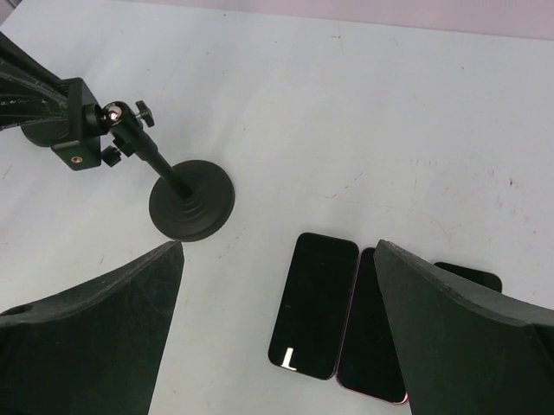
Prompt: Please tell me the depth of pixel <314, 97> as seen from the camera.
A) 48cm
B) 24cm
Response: A

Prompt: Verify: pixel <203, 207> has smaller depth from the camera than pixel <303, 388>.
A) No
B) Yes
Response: A

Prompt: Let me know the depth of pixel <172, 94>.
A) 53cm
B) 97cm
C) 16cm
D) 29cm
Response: A

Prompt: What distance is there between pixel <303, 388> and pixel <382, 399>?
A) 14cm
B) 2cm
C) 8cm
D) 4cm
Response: C

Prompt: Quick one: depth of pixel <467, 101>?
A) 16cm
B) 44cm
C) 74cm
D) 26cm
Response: B

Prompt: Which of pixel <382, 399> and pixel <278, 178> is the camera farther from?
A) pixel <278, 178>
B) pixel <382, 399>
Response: A

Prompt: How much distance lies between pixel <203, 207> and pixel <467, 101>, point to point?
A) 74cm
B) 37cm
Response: B

